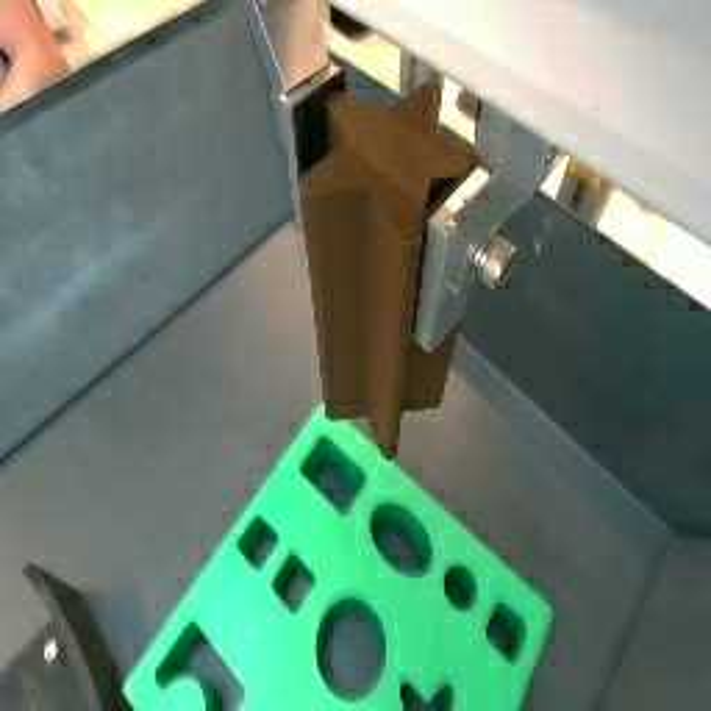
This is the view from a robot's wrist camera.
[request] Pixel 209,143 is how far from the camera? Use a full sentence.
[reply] Along the camera's viewing axis, pixel 209,143 is 50.8 centimetres out.
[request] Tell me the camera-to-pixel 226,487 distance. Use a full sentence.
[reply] The estimated depth of pixel 226,487 from the camera is 43.1 centimetres.
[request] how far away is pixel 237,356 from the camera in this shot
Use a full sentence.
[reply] In this image, the depth of pixel 237,356 is roughly 50.0 centimetres.
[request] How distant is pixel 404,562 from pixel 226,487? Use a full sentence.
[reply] The straight-line distance between pixel 226,487 and pixel 404,562 is 18.1 centimetres.
